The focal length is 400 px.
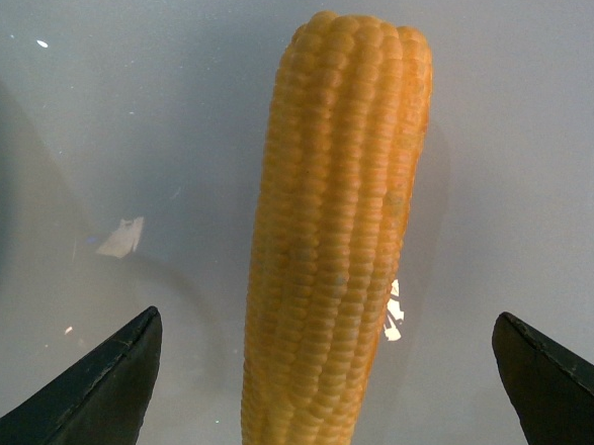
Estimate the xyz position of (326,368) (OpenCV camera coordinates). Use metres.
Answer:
(0.009, 0.043, 0.116)

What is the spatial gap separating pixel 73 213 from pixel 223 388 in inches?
3.97

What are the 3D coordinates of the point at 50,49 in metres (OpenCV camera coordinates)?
(-0.103, -0.072, 0.168)

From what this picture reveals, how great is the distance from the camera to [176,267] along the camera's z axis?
173mm

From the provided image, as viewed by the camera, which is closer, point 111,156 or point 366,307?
point 366,307

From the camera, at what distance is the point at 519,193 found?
0.161 meters

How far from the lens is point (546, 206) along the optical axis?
0.161 metres

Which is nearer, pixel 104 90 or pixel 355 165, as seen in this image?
pixel 355 165

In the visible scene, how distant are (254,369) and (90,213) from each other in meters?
0.103

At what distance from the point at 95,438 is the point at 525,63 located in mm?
183

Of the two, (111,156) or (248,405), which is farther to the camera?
(111,156)

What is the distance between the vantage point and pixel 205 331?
17.4 cm

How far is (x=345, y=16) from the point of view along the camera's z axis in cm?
10.9

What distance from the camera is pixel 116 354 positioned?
79 millimetres

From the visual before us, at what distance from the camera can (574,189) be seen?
0.160 metres

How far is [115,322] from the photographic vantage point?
0.580 feet

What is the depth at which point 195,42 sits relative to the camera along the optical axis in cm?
16.4

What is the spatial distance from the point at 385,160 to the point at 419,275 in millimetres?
73

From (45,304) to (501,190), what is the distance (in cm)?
20.2

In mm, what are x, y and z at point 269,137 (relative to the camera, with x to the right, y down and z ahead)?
(-8, -25, 119)
